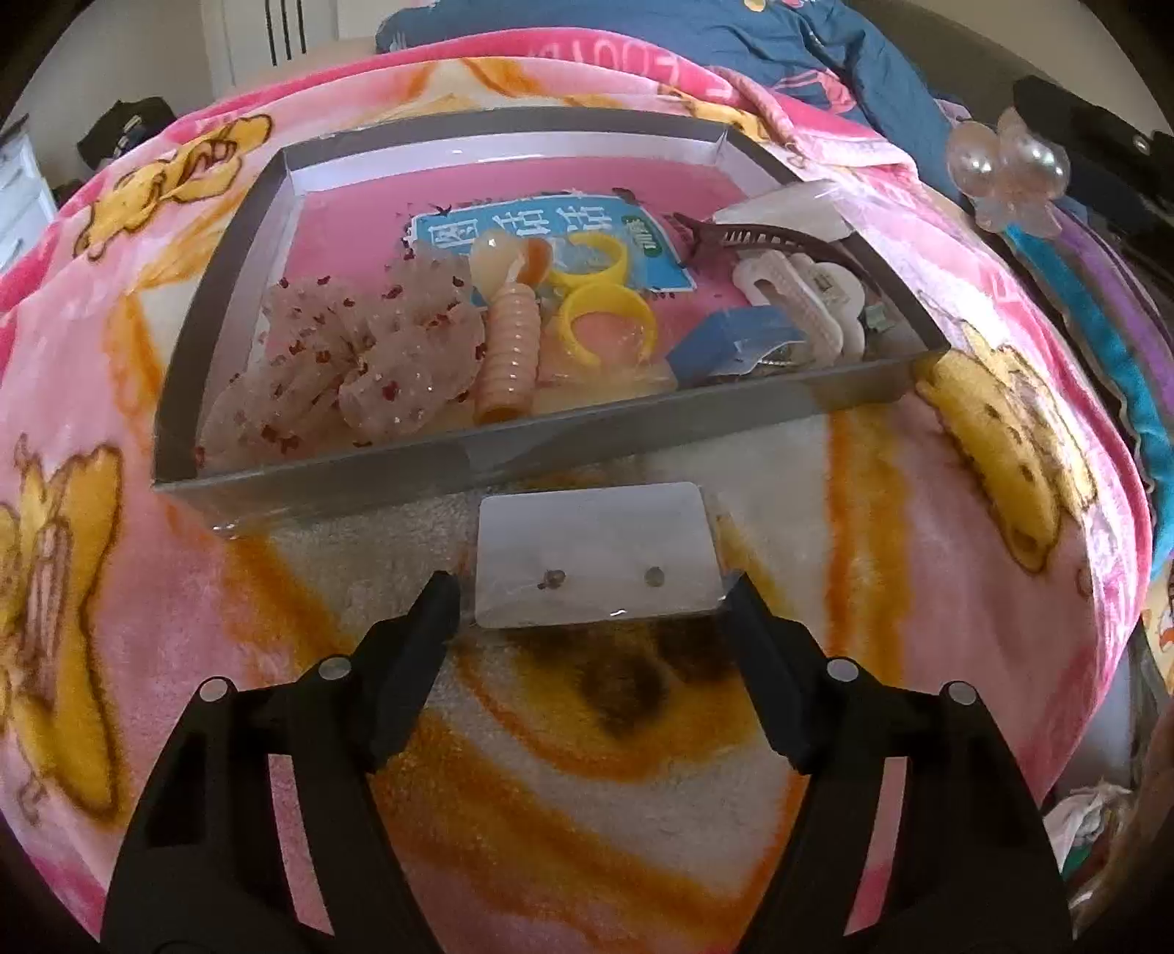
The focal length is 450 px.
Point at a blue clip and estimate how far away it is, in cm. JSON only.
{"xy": [734, 349], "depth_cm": 12.7}
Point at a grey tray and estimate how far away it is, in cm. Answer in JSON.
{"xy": [514, 448], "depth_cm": 11.2}
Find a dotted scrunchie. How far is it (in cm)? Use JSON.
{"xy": [367, 353], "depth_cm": 11.2}
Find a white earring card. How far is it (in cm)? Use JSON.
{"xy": [595, 558], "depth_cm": 11.3}
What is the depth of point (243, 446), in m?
0.09
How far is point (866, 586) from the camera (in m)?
0.13
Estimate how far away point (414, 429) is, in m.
0.10
